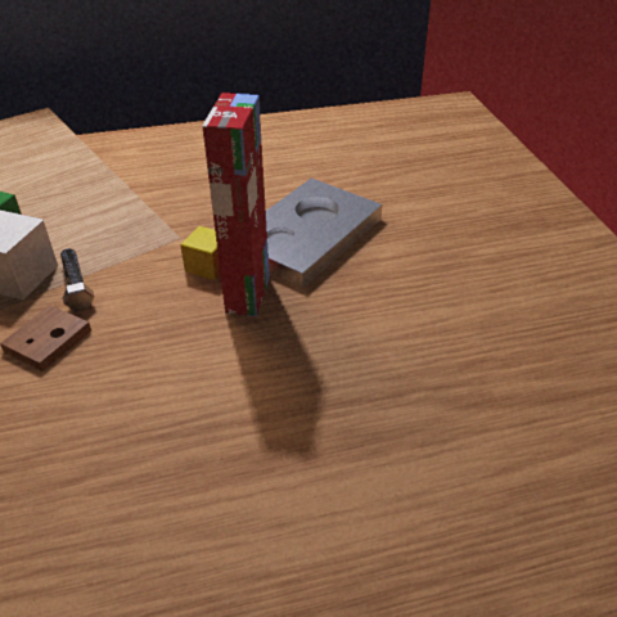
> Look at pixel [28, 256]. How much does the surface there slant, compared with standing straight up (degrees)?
0°.
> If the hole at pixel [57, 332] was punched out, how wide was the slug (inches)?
0.5 inches.
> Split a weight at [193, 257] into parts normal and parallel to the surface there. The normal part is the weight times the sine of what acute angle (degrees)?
0°.
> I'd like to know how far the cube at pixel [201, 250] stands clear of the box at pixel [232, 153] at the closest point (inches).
0.7 inches.
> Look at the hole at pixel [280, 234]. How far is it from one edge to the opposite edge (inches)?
1.2 inches.
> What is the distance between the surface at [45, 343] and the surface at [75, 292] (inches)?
2.3 inches.
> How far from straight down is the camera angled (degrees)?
48°.
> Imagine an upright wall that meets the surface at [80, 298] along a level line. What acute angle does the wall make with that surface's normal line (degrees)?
89°.
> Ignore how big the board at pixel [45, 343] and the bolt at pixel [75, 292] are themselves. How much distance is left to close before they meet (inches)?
0.2 inches.
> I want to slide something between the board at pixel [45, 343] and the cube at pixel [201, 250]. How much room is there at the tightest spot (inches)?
4.5 inches.
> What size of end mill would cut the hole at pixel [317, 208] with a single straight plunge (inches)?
1.9 inches.
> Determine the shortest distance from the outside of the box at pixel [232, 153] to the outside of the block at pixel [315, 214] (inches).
0.2 inches.
